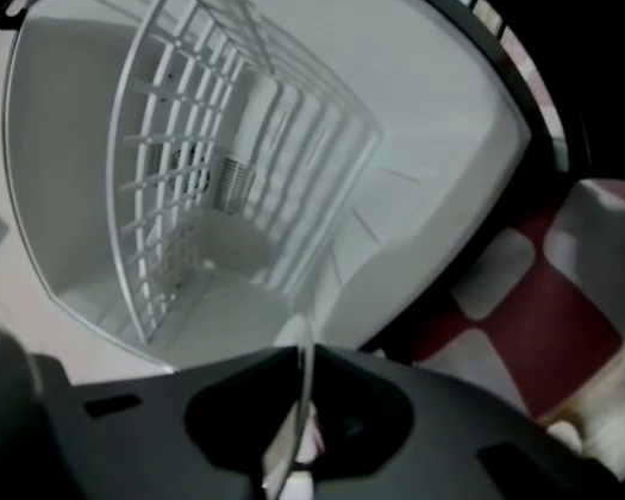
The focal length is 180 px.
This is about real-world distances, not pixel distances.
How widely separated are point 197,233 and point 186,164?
16.1 centimetres

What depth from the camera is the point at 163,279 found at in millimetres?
189

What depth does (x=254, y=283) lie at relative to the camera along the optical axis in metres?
0.35

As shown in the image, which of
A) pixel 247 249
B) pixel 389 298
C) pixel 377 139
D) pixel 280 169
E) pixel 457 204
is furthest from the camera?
pixel 247 249

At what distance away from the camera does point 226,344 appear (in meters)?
0.23

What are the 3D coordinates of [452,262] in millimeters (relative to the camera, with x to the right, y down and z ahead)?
(90, 7, 100)

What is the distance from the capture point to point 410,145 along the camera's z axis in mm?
147

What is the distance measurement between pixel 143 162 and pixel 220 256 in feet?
0.81

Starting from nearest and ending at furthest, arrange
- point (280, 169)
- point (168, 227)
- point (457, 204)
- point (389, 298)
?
1. point (457, 204)
2. point (389, 298)
3. point (168, 227)
4. point (280, 169)

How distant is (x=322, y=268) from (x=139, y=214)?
8.81 inches

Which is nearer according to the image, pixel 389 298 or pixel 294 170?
pixel 389 298

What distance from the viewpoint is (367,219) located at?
0.608 feet

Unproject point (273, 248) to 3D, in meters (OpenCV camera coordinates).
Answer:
(-0.071, -0.004, 0.320)

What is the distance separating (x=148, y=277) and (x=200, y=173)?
14.4 centimetres

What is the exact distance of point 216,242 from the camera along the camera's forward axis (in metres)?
0.31

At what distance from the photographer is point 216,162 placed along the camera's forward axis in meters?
0.23

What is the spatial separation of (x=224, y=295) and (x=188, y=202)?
17.5 centimetres

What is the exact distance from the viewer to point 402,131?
0.16 m

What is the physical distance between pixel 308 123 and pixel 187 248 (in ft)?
0.85

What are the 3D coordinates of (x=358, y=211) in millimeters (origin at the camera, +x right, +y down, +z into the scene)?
(56, -46, 211)

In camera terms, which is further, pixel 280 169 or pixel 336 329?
pixel 280 169

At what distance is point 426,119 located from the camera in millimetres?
119

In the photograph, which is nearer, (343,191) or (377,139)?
(377,139)
